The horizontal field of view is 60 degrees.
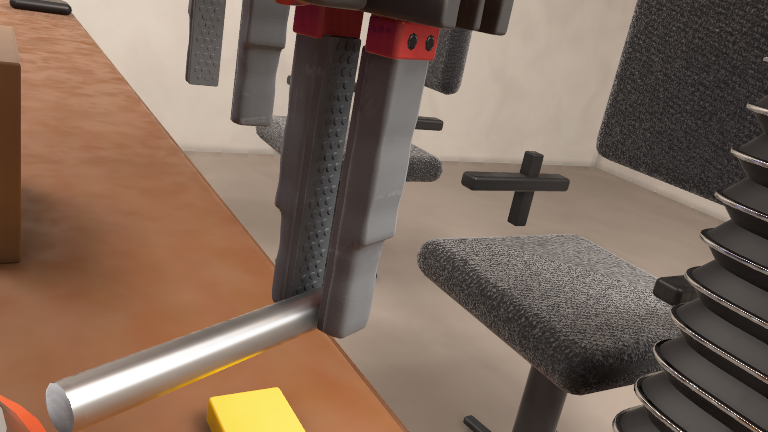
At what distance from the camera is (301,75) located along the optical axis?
0.22 meters

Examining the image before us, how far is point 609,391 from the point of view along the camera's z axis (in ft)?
6.25

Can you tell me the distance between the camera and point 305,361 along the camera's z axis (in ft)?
1.25

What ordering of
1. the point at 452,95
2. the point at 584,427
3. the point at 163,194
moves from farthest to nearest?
the point at 452,95 > the point at 584,427 > the point at 163,194

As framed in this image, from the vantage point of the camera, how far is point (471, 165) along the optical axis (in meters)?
4.27

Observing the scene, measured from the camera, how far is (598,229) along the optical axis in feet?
11.23

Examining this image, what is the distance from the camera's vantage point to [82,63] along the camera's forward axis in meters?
1.11

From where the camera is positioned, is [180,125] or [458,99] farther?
[458,99]

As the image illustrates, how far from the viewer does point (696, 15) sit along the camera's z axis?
51.95 inches

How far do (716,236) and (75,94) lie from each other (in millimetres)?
876

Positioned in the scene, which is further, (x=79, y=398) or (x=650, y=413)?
(x=650, y=413)

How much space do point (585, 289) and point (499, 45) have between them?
3087 mm

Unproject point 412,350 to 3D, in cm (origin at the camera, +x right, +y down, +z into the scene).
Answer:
(8.3, 39.3, 192.3)

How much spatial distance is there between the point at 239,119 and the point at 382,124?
0.393 ft

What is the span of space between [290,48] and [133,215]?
3.09 m

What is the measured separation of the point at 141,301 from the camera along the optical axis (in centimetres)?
41.2

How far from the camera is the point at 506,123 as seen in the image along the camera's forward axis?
4387 millimetres

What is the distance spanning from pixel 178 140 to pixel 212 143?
0.579 feet

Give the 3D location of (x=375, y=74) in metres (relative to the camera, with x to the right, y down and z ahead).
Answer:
(-0.003, -0.043, 0.200)

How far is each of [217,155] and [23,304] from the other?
3154mm

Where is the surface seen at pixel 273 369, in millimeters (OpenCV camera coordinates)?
(-62, 86, 368)

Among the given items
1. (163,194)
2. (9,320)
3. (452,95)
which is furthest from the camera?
(452,95)
